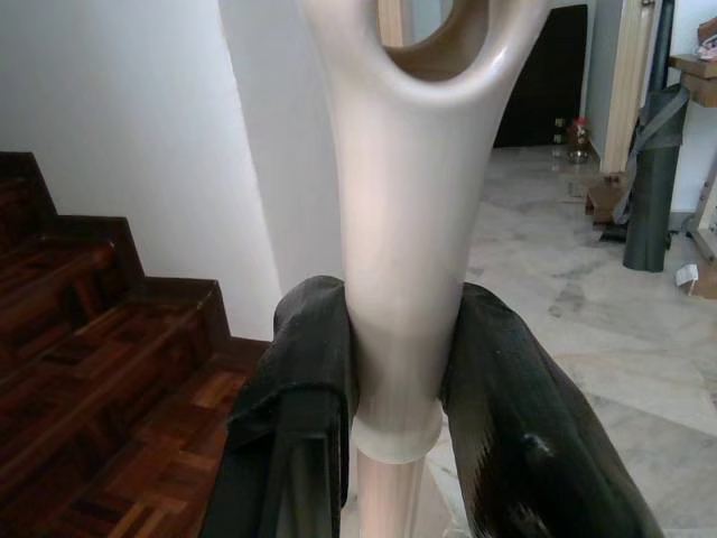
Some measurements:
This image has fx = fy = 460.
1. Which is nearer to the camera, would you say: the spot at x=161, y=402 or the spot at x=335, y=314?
The spot at x=335, y=314 is in front.
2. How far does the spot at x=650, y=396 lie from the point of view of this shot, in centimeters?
About 105.9 centimetres.
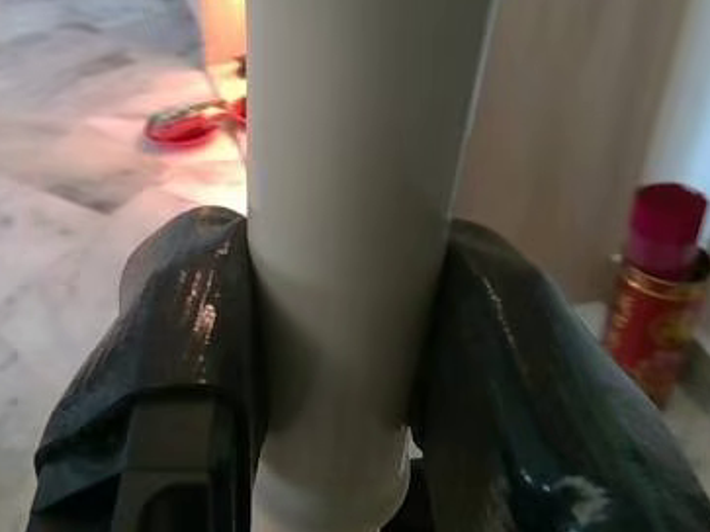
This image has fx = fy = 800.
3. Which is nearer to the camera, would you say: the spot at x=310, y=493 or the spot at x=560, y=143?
The spot at x=310, y=493 is in front.
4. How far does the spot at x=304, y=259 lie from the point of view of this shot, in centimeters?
About 7.6 centimetres.
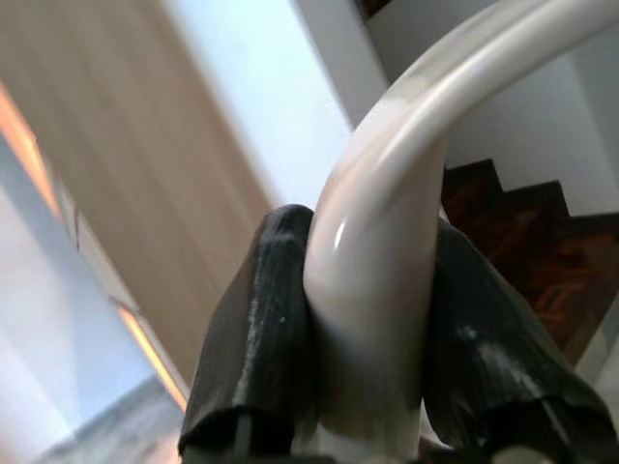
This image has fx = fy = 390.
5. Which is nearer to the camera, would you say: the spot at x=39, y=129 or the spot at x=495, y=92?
The spot at x=495, y=92 is in front.
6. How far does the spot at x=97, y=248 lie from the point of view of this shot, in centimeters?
About 89.2 centimetres.
